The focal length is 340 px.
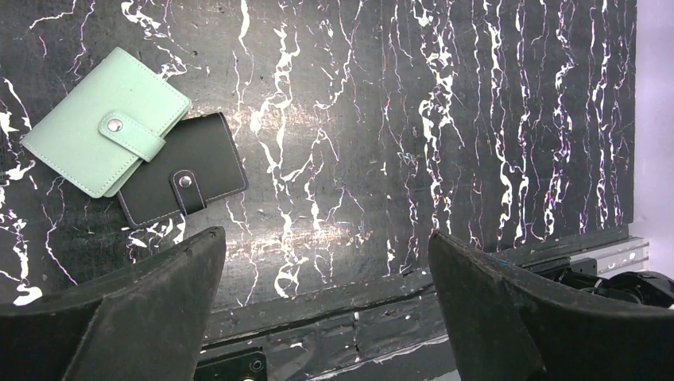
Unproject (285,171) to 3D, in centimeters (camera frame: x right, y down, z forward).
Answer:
(-4.7, -2.3, 35.8)

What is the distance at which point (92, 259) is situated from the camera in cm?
28.7

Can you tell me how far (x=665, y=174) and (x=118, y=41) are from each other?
903mm

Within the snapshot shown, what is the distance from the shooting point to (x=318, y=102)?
37.1cm

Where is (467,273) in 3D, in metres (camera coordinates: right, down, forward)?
(0.043, 0.025, 0.108)

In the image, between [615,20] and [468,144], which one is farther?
[615,20]

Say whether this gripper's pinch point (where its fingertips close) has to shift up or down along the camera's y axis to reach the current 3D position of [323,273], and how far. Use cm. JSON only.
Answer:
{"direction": "down", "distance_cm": 7.1}

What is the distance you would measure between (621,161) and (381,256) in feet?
1.865

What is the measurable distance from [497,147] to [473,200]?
0.090m

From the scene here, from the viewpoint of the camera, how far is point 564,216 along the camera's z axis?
57.8cm

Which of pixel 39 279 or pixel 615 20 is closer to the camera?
pixel 39 279

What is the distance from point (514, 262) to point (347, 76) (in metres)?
0.384

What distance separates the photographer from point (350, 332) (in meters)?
0.405

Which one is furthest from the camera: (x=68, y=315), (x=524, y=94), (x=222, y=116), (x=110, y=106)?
(x=524, y=94)

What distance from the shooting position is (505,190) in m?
0.509

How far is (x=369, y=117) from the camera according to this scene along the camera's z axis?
40.0 cm

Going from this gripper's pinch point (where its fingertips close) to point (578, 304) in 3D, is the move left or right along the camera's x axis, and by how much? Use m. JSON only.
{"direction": "right", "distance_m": 0.051}

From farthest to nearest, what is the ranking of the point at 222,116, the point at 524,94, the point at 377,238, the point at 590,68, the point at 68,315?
the point at 590,68
the point at 524,94
the point at 377,238
the point at 222,116
the point at 68,315

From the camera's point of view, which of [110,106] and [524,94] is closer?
[110,106]

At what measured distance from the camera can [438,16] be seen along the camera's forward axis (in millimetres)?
438

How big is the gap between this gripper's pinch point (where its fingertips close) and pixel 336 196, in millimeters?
237

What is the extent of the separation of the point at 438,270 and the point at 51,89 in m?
0.317

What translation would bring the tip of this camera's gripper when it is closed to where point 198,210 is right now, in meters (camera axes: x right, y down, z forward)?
(-0.116, -0.002, 0.158)

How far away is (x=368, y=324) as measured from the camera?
1.363 ft

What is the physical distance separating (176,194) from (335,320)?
0.224m

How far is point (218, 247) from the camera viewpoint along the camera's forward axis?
0.468ft

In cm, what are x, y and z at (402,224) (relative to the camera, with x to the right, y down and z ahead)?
(8.9, 3.8, 42.8)
